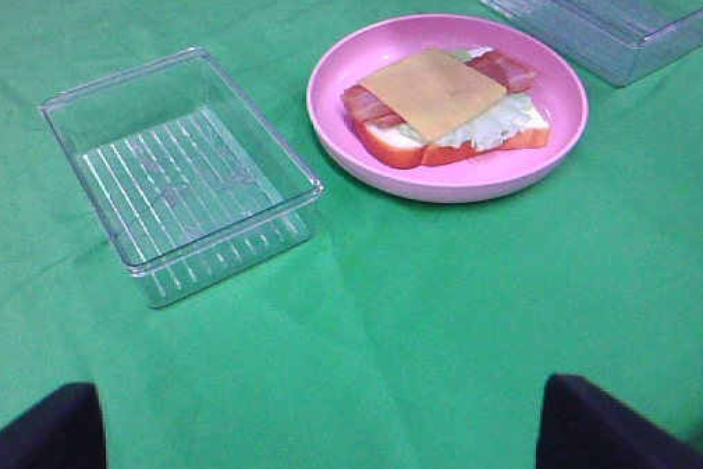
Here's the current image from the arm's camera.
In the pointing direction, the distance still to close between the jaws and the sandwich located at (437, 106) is 413 millimeters.
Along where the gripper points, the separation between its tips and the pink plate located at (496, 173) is 386 millimeters.
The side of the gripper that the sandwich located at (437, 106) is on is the right.
